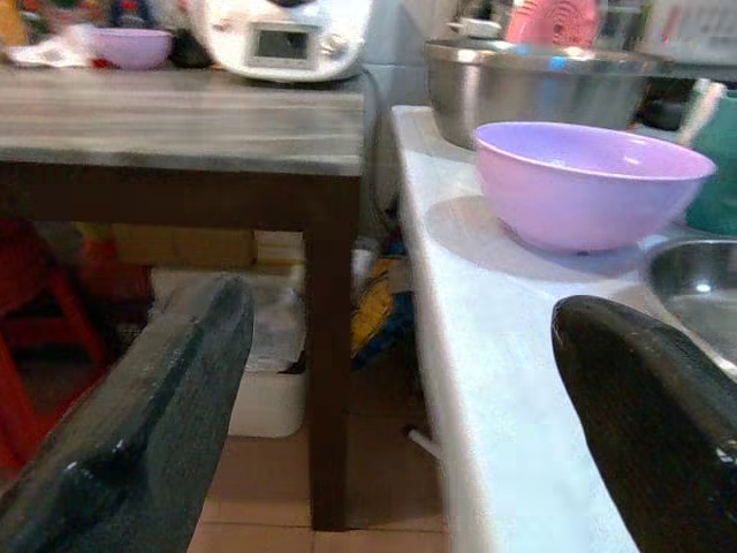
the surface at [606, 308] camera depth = 3in
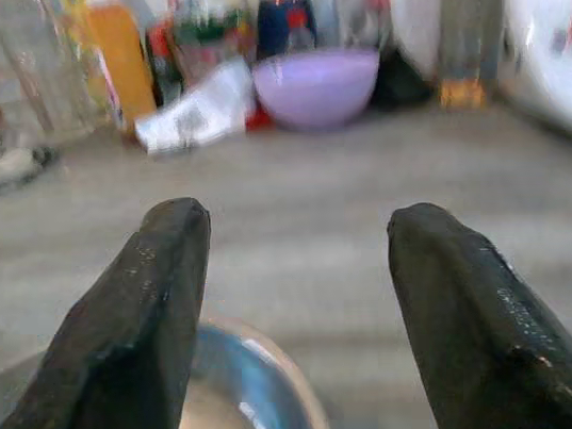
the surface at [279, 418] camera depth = 6in
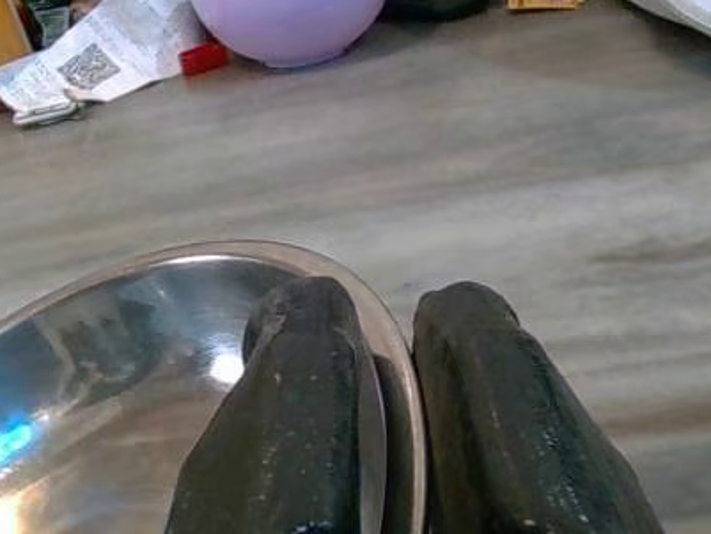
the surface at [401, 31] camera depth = 19in
